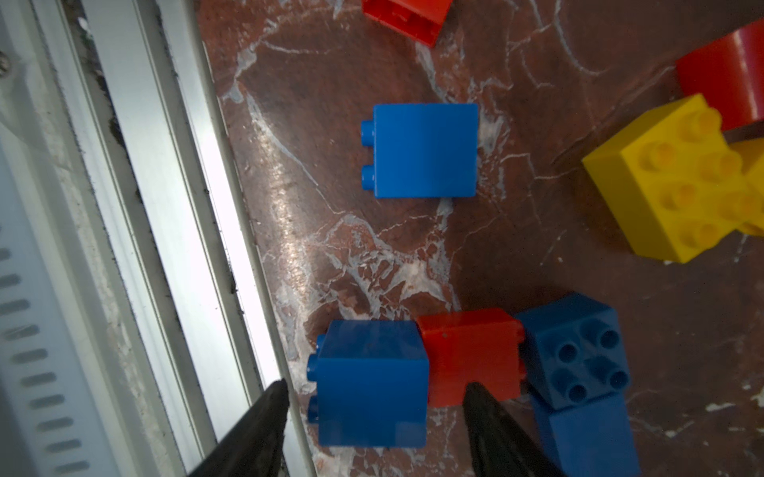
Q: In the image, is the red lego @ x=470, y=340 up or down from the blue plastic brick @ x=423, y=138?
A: down
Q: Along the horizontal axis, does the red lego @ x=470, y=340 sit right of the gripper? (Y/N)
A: Y
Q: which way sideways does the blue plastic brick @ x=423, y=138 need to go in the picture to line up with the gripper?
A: left
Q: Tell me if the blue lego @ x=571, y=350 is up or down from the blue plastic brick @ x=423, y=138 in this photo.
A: down
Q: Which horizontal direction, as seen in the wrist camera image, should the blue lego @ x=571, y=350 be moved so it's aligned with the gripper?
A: left
